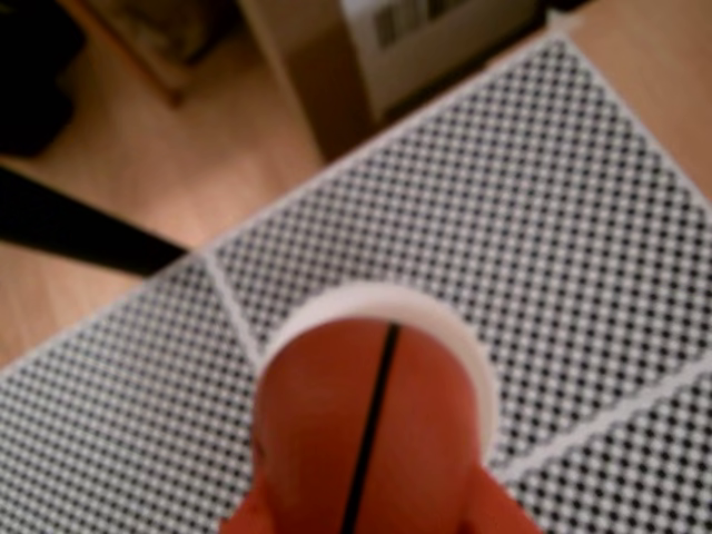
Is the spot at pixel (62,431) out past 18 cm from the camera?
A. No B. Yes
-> B
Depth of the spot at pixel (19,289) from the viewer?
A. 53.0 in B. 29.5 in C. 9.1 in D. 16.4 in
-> B
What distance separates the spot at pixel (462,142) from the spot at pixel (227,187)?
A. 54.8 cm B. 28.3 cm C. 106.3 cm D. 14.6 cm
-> A
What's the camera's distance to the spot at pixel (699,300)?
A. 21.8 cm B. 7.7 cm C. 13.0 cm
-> A
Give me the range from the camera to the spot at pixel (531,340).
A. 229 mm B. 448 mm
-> A
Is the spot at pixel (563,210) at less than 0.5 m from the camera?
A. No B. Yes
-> B
